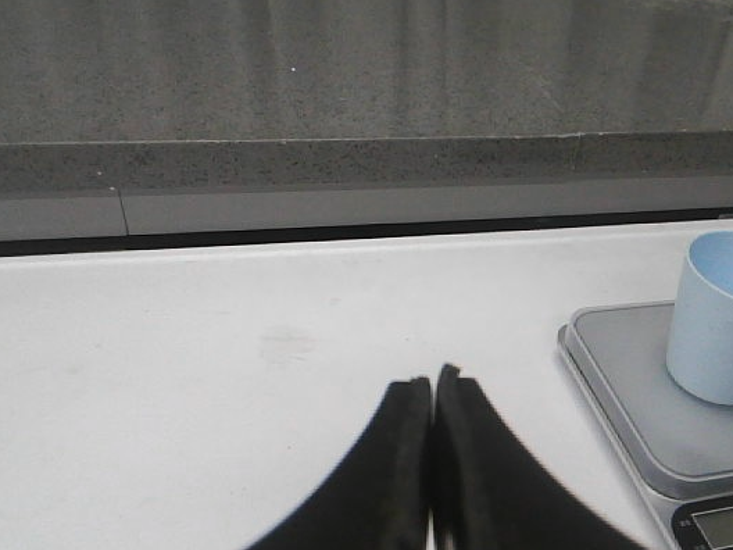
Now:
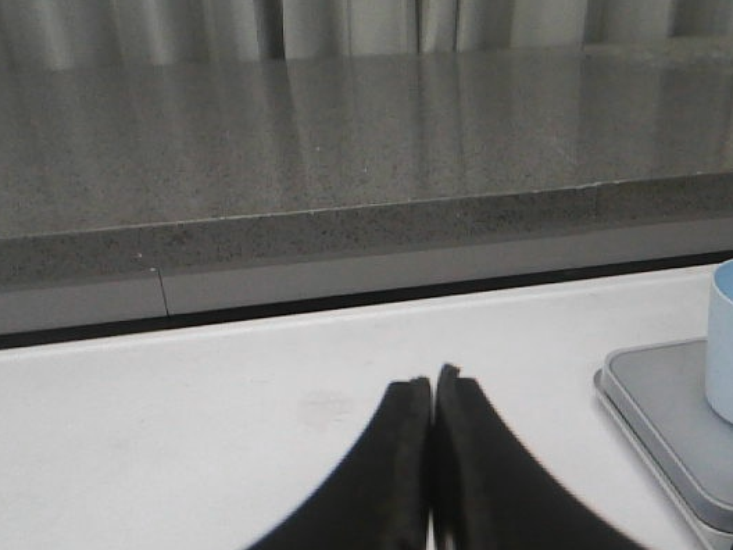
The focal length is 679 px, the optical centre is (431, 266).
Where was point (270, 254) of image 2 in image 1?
[237, 182]
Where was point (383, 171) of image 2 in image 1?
[361, 101]
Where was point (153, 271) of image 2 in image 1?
[112, 190]
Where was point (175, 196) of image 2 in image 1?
[138, 111]
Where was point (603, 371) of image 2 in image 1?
[568, 328]
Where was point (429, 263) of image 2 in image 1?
[402, 202]
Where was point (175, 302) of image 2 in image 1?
[133, 222]
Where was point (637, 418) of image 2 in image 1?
[597, 380]
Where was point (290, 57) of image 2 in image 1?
out of view
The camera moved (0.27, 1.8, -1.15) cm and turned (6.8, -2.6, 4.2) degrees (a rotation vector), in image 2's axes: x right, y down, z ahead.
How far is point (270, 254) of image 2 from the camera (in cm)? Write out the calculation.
Match in image 1: (237, 182)
Lens distortion: small
Without the rotation = (237, 182) rotated by (-6.8, 2.6, -4.2) degrees = (268, 276)
Parallax in y = 276 - 254 = 22 px
Pixels from centre = 276 - 266 = 10 px
Depth = (focal length · move down - pixels from centre · move ahead) / parallax = (679 · 1.8 - 10 · (-1.15)) / 22 = (1222.2 - (-11.5)) / 22 = 1233.7 / 22 = 56.1 cm
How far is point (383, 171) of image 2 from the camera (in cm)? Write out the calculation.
Match in image 1: (361, 101)
Lens distortion: small
Without the rotation = (361, 101) rotated by (-6.8, 2.6, -4.2) degrees = (384, 189)
Parallax in y = 189 - 171 = 18 px
Pixels from centre = 189 - 266 = -77 px
Depth = (focal length · move down - pixels from centre · move ahead) / parallax = (679 · 1.8 - (-77) · (-1.15)) / 18 = (1222.2 - 88.55) / 18 = 1133.65 / 18 = 63.0 cm
